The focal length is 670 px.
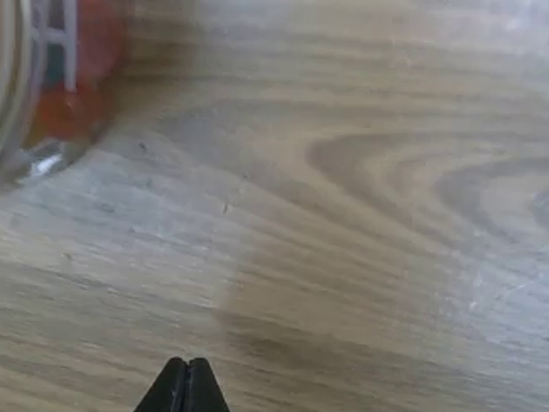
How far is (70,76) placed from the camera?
124 millimetres

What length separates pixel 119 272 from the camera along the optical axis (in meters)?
0.169

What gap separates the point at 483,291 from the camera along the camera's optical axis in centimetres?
15.9

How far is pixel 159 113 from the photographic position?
160mm

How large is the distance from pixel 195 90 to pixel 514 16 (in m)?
0.070

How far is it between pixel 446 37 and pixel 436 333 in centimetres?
6.7

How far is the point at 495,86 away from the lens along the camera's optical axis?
0.491 ft

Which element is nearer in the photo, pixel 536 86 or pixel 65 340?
pixel 536 86

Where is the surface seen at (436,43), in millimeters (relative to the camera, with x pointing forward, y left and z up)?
(149, -34, 34)

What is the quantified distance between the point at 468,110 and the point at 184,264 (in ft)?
0.246

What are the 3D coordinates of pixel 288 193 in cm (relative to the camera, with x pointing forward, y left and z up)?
(16.0, -0.3, 0.3)

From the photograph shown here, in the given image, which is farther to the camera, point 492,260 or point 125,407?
point 125,407

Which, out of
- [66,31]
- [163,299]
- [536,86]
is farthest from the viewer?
[163,299]

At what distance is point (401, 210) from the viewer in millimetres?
157

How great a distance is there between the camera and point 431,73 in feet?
0.494

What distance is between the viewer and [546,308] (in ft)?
0.517

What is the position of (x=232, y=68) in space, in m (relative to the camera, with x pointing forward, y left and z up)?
(0.155, 0.010, 0.031)

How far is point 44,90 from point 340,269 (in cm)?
8.2

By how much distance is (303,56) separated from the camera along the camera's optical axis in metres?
0.153

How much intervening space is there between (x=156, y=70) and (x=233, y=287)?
56 millimetres

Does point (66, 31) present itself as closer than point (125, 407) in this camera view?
Yes

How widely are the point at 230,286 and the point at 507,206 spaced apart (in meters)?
0.067

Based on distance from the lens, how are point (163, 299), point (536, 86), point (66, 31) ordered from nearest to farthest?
point (66, 31) → point (536, 86) → point (163, 299)
